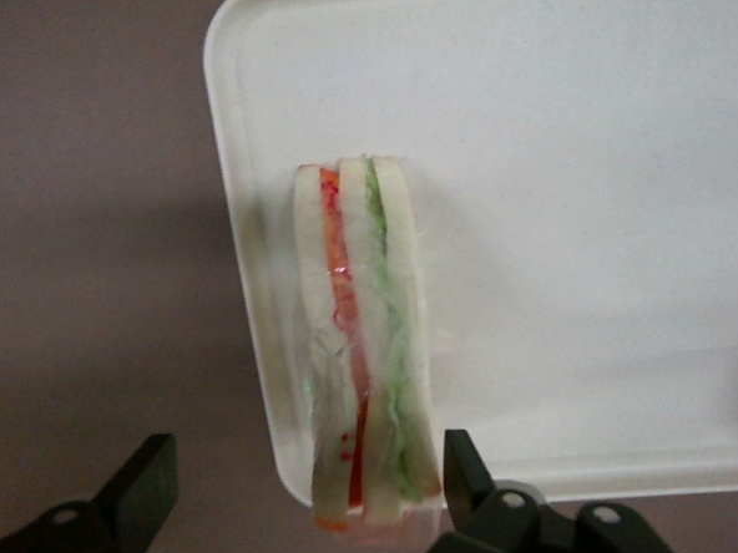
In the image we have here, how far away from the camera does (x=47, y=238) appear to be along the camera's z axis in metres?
0.25

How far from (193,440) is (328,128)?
0.615 feet

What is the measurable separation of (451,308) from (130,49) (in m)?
0.19

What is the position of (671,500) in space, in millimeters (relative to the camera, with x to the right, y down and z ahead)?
(168, 124, 264)

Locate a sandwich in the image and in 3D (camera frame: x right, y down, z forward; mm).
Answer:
(363, 343), at (-2, 23, 167)

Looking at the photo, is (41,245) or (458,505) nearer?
(458,505)

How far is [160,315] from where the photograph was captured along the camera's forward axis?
257 mm

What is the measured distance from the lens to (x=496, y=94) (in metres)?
0.21

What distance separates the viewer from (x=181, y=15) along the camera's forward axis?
0.713 ft

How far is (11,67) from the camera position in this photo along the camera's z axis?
22.9cm

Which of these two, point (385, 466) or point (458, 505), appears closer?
point (458, 505)

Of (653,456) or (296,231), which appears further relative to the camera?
(653,456)

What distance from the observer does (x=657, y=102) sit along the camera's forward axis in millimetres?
211

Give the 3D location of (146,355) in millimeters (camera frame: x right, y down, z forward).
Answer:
(-120, 43, 264)

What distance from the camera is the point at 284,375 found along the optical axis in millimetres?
258

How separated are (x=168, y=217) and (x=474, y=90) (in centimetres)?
15.9

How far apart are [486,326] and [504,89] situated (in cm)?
11.4

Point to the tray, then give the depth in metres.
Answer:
[577, 218], 0.227 metres

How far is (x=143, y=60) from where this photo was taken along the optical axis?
0.22 metres
